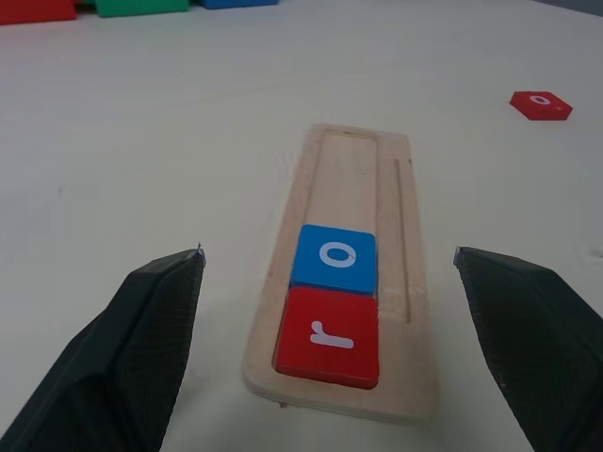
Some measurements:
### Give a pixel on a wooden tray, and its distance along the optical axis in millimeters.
(x=400, y=236), 161 mm

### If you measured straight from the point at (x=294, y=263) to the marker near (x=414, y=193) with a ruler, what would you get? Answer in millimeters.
no marker visible

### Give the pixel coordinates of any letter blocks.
(x=332, y=299)

